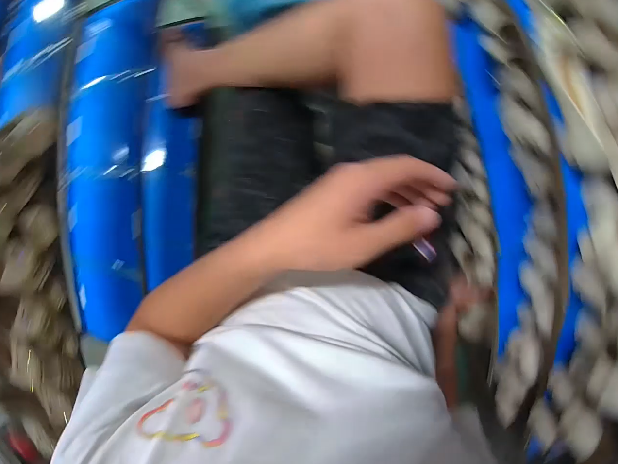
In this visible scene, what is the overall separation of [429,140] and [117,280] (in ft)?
3.10

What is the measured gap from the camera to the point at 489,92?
19.64 inches

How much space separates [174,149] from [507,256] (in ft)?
3.74

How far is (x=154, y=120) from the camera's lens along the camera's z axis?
64.8 cm

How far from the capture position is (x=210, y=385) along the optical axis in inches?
8.43

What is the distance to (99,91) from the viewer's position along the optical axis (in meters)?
0.64

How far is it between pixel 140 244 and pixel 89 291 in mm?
365

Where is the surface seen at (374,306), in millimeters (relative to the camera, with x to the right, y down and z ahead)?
(76, 83, 327)

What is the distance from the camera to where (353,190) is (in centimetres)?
22.4

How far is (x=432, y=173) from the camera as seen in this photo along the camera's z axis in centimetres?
23.3

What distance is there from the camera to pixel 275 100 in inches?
17.85

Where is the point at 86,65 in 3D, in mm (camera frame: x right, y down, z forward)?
(-692, -566, 650)

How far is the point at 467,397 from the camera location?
972 mm

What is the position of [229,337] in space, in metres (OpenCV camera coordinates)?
(-0.076, 0.103, 0.271)

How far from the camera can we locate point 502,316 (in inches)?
23.28
